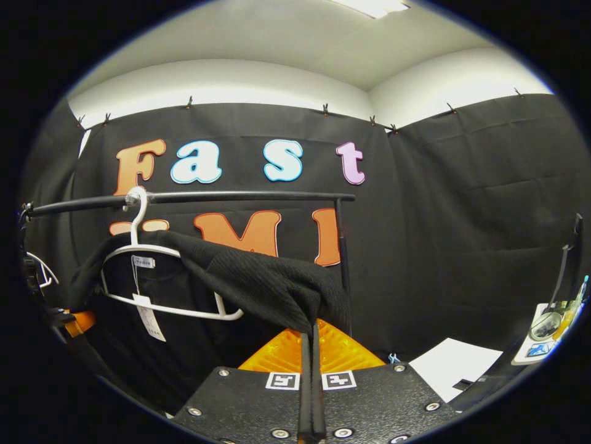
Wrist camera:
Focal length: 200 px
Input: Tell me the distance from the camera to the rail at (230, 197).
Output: Roughly 31.0cm.
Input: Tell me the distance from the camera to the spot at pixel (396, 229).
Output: Roughly 113.5cm.
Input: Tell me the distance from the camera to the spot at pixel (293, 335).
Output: Roughly 10.8cm.
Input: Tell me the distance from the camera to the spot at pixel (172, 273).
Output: Roughly 21.2cm.
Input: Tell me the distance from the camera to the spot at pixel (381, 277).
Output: Roughly 106.1cm.
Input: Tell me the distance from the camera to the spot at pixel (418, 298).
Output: Roughly 102.1cm.
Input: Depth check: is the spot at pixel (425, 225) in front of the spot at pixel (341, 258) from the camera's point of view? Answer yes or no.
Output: No
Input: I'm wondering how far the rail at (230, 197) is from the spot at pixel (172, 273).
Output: Close to 16.5cm.
